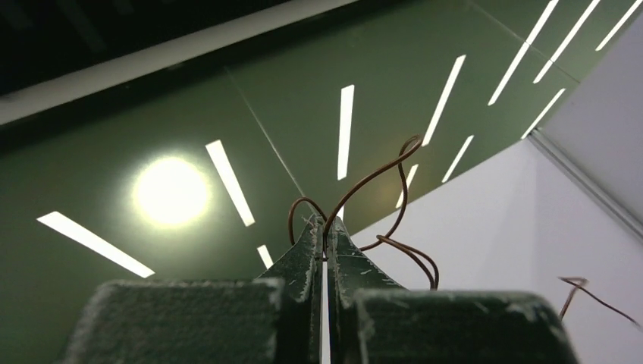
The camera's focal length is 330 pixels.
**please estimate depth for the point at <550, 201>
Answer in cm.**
85.2 centimeters or so.

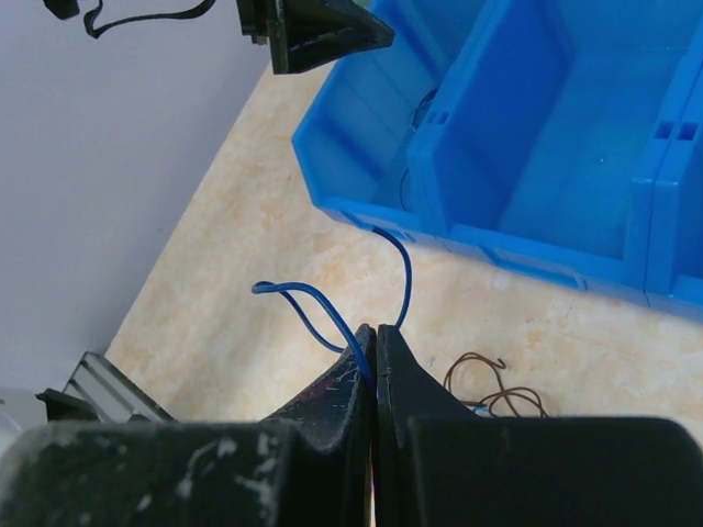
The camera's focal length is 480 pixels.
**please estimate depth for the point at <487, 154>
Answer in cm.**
36.0 centimeters or so.

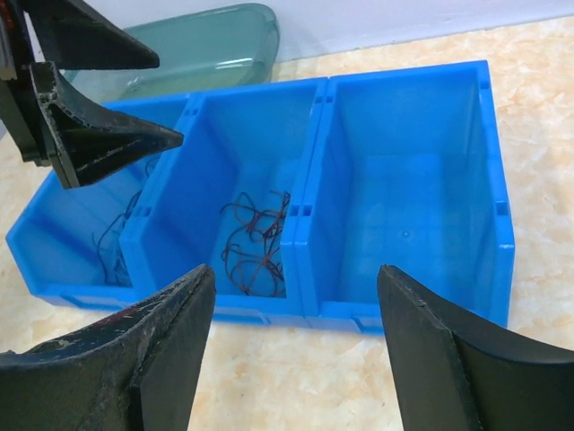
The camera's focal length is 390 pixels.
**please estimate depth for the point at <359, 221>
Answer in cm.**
41.9 centimeters or so.

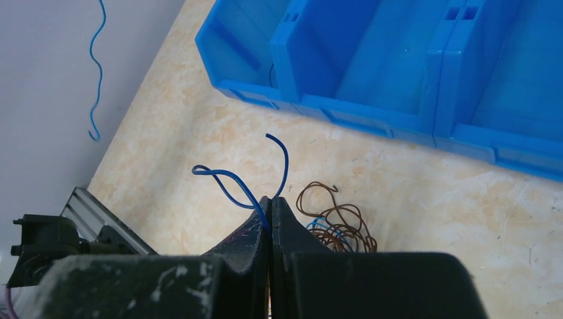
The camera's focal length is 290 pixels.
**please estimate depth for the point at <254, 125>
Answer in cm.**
42.1 centimeters or so.

